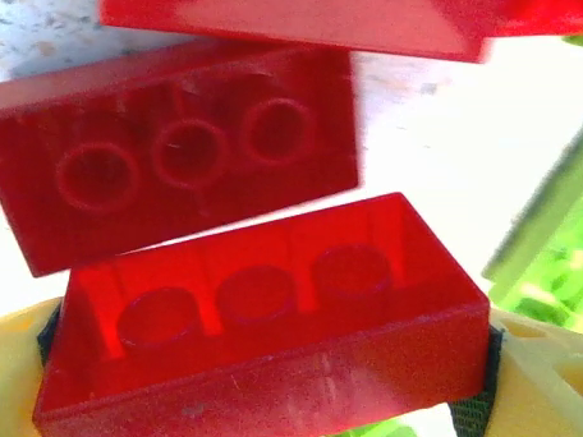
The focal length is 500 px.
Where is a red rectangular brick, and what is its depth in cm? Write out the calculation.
Position in the image: (264, 332)
Edge pixels: (40, 390), (475, 287)
Apparent size = √((475 − 40)² + (390 − 287)²) = 447 px
Actual size ≈ 6.4 cm
Depth = focal length × actual size ÷ apparent size = 500 × 6.4 ÷ 447 = 7.2 cm
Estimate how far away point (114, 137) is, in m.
0.083
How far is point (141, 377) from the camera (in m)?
0.068
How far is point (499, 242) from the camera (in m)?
0.149
